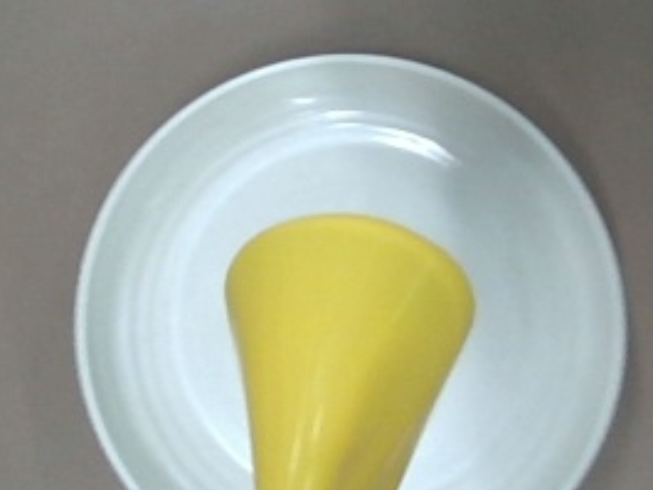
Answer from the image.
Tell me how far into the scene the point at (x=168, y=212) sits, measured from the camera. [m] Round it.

Maybe 0.36 m.

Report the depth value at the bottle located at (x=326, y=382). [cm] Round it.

Estimated at 14 cm.

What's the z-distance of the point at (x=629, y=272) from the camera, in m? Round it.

Depth: 0.35 m.

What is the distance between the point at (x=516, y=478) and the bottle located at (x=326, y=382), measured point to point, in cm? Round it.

~23 cm

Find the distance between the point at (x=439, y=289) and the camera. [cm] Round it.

Roughly 16 cm.

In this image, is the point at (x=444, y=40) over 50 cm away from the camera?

nope

